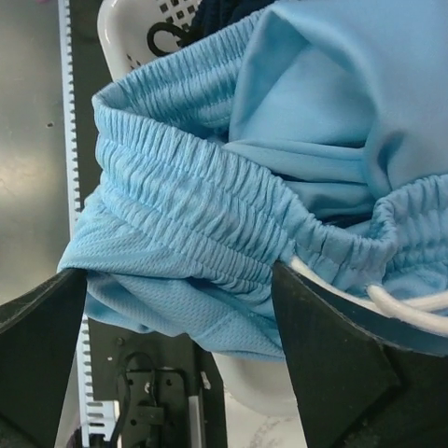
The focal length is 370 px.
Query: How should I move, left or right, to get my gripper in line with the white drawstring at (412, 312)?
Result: right
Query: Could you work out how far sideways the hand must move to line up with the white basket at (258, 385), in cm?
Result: right by 5.3
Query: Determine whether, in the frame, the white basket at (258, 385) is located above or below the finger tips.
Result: below
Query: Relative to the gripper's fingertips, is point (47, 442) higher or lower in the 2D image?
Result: lower
